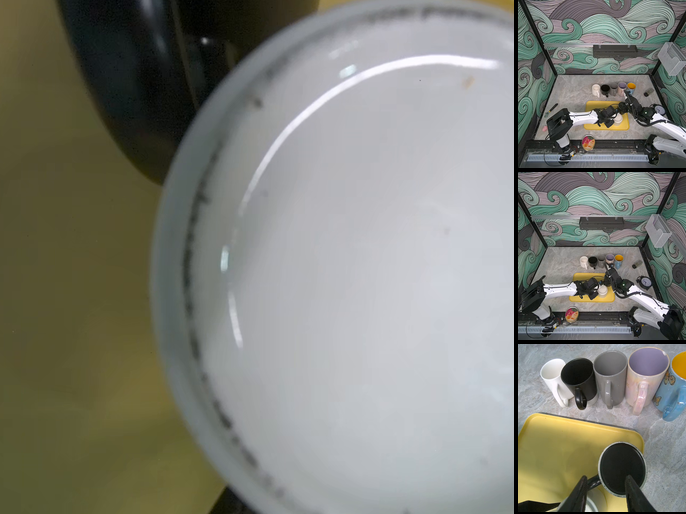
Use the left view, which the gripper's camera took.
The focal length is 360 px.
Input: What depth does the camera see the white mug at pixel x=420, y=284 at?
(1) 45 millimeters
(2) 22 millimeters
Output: 1
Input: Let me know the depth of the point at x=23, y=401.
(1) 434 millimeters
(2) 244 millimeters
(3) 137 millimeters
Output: 3
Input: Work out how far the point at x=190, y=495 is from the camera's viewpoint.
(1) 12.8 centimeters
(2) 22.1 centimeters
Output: 1
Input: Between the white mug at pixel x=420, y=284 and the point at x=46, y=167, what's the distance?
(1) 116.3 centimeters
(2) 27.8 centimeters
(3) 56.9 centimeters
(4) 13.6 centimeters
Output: 4
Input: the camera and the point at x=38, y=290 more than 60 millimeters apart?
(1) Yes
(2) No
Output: 1
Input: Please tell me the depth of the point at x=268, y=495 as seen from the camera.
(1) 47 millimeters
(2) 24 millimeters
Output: 1
